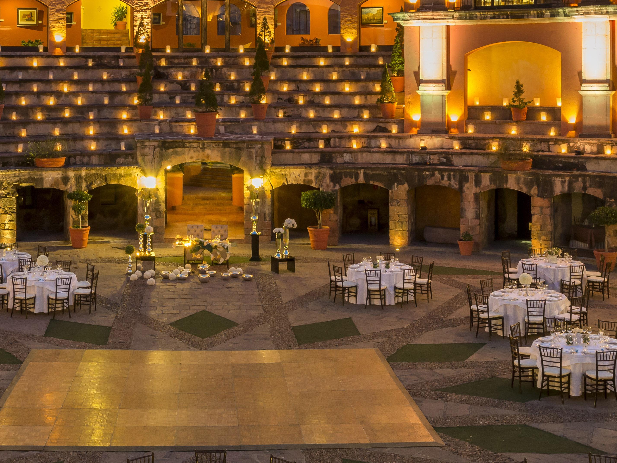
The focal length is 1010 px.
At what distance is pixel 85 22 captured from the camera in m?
46.5

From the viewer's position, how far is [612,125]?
33.6 metres

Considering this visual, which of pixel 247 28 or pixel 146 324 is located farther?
pixel 247 28

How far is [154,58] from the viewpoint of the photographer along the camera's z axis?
39872 millimetres

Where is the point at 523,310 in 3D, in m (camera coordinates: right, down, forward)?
(4.46, 1.61, 22.05)

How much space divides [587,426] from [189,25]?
35302 millimetres

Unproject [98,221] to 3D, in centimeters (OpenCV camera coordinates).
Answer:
(-745, -34, 3562)

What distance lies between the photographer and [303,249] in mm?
32106

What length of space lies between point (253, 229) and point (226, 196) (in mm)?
9593

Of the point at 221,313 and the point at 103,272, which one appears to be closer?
the point at 221,313

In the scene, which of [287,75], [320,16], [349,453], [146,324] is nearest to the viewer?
[349,453]

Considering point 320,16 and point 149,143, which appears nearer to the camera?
point 149,143

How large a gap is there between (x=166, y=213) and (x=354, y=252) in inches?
278

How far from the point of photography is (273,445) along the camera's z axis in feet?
50.7

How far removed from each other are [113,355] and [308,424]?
535 centimetres

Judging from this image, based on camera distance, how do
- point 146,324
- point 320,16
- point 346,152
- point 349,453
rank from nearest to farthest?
point 349,453
point 146,324
point 346,152
point 320,16

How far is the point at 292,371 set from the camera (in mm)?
19211

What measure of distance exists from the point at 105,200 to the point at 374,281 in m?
14.2

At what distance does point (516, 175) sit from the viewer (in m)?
31.2

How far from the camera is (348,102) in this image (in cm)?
3732

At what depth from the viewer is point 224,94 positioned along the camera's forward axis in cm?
3763

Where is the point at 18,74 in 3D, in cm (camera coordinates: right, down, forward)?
(-1084, -584, 3668)

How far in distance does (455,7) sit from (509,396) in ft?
66.0
